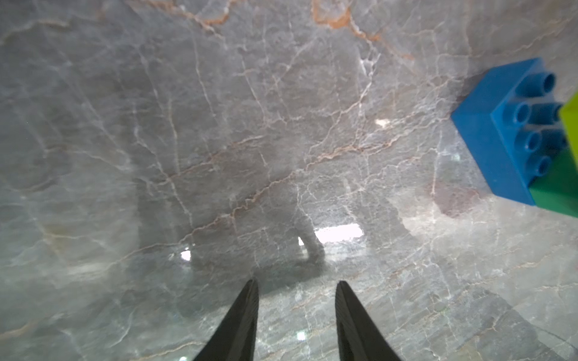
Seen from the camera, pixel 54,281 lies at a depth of 76 millimetres.
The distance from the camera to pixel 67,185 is 70 millimetres.
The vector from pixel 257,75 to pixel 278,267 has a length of 81 millimetres.
